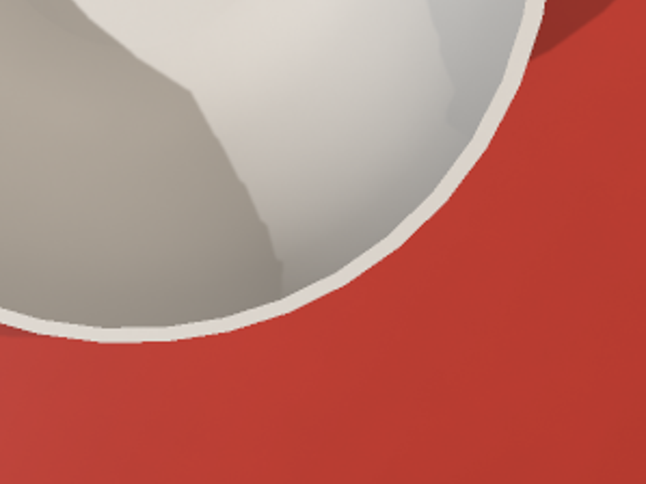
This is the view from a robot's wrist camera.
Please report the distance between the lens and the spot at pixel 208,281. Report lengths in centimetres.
21.8 cm or so.

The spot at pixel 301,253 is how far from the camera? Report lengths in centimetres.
The spot at pixel 301,253 sits about 21.6 cm away.

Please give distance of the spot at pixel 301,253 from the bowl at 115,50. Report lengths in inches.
I get 2.1 in.

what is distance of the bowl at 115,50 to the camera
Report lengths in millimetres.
Close to 228 mm.

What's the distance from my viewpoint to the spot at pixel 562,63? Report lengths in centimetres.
Depth: 24.3 cm.

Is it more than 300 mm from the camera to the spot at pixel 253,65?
no

